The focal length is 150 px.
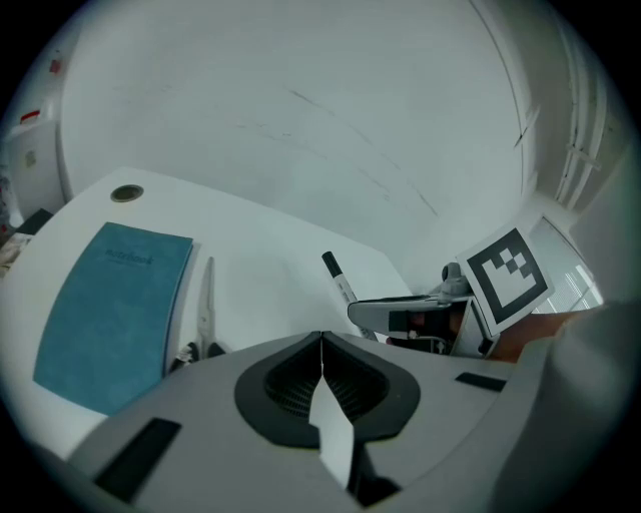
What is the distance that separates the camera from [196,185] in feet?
0.90

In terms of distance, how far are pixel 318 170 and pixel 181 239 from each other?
0.49m

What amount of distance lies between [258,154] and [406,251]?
1004 millimetres

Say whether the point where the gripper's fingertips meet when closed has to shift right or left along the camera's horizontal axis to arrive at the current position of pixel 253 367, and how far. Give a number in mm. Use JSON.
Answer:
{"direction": "left", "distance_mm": 38}

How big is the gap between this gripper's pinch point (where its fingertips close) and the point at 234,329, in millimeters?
112

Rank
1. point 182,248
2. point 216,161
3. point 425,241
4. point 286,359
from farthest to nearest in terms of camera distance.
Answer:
point 425,241 > point 216,161 > point 182,248 > point 286,359

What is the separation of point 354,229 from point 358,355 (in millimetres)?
704

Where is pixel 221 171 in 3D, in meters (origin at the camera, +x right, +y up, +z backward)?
(-0.335, 0.290, -0.424)

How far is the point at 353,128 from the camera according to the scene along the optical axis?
0.43m

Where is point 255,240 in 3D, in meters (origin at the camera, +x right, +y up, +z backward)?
(-0.117, 0.028, -0.263)

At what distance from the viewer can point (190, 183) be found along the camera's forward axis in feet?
0.88

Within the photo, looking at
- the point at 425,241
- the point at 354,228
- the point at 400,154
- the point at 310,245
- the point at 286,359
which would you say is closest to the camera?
the point at 286,359

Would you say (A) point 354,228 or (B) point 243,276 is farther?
(A) point 354,228

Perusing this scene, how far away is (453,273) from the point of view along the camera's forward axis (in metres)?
0.13

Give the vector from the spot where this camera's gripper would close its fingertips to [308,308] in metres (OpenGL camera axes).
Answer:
(-0.025, -0.025, -0.113)

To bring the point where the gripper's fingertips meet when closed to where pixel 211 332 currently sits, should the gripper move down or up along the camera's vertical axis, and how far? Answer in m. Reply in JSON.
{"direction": "down", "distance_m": 0.026}

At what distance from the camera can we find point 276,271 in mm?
241

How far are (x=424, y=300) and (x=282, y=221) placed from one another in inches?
12.89

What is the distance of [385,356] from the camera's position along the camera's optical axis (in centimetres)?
6.7

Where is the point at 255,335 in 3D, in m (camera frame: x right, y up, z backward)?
(-0.073, -0.090, -0.154)

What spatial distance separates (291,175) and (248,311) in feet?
1.60

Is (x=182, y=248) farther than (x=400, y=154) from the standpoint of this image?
No

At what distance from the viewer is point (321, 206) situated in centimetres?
61.0

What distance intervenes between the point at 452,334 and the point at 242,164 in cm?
62.4

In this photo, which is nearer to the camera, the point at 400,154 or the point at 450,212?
the point at 400,154

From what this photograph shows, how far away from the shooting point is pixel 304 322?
0.20 meters

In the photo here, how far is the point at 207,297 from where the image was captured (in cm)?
15.1
